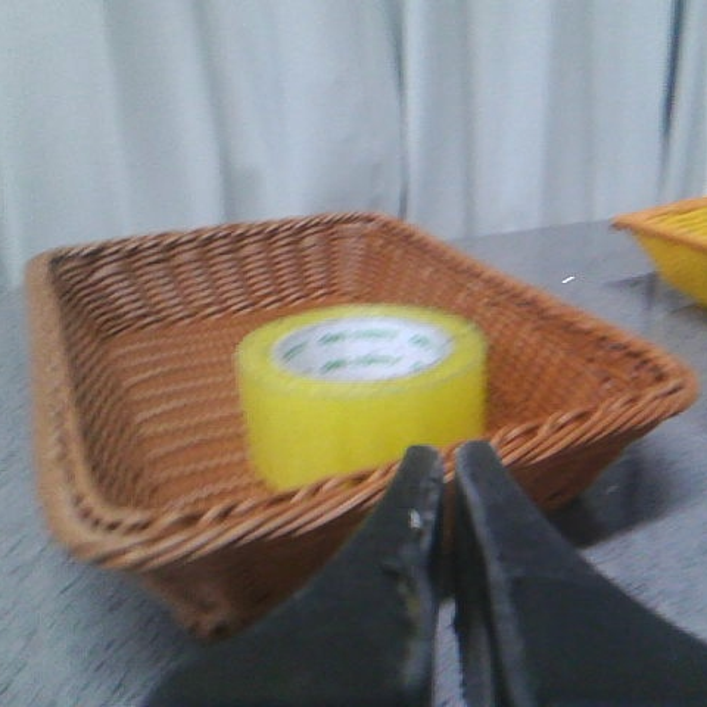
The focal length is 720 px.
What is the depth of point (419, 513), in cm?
8.6
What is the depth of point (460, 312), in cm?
42.7
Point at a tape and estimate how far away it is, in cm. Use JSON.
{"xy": [304, 405], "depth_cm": 27.8}
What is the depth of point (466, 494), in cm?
9.3
